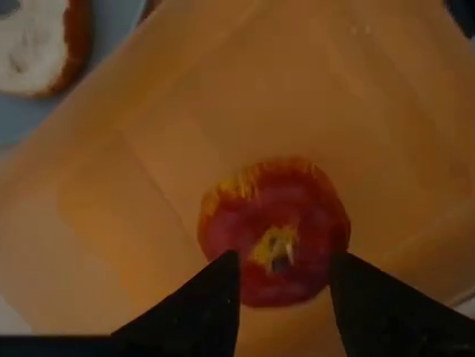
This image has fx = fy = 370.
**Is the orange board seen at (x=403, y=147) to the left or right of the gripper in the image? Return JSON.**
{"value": "right"}

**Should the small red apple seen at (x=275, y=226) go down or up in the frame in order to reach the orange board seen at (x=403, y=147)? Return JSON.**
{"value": "up"}

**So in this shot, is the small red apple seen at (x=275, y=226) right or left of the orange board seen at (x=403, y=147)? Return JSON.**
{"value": "left"}

